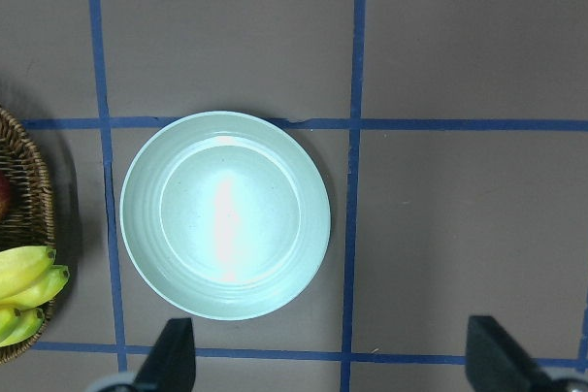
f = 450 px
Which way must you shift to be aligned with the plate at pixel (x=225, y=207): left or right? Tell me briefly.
Left!
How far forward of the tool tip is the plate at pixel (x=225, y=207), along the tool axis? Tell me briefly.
Roughly 277 millimeters.
